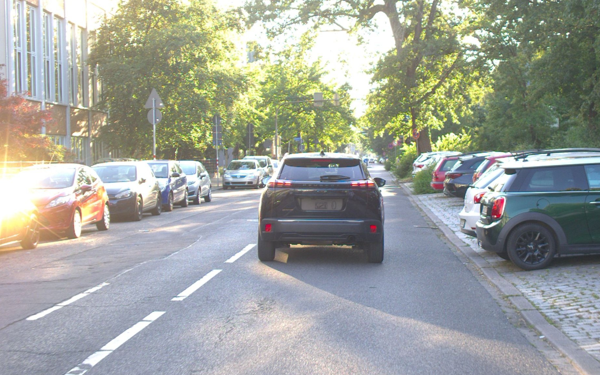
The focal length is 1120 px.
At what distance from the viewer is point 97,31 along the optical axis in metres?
62.8

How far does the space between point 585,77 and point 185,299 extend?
31238 mm

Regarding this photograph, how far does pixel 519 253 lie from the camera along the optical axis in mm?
14663

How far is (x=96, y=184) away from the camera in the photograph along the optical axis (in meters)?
22.1

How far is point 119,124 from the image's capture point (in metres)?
60.4

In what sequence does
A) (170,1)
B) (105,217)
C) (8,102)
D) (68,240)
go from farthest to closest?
(170,1)
(8,102)
(105,217)
(68,240)

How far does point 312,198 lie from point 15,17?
123ft

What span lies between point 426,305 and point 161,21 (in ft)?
166

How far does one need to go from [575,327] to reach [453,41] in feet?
159

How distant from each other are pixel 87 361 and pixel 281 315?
2.67m

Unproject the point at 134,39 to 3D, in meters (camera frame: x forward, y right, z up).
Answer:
(58.19, -8.65, 7.66)

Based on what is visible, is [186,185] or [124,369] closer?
[124,369]

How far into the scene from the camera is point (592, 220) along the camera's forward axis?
14496mm

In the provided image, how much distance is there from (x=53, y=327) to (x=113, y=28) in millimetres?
49749

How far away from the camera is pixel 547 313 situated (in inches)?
438

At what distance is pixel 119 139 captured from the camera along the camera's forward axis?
197ft

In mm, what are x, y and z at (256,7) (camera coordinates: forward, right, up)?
(62032, -2414, 9959)

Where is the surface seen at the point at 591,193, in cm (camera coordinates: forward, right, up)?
(1459, 379, -7)

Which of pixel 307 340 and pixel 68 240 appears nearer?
pixel 307 340

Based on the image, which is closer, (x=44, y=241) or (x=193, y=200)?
(x=44, y=241)

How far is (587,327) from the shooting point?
10.2 meters

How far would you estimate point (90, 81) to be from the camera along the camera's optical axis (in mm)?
61858

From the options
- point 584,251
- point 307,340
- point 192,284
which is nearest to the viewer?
point 307,340
